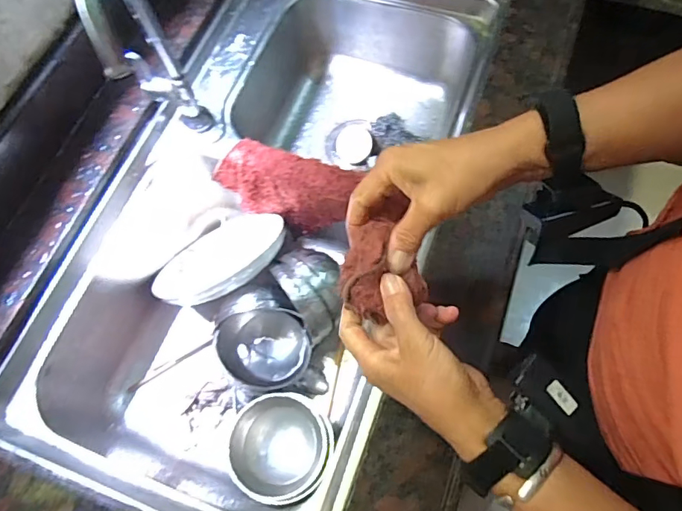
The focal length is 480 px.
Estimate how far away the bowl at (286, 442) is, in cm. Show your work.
Endpoints: (282, 392), (281, 507)
True size: about 14.7 cm
Size in the image = sqrt((282 - 281)^2 + (507 - 392)^2) = 115 px
Depth = focal length * true size / size in the image = 480 * 14.7 / 115 = 61.4 cm
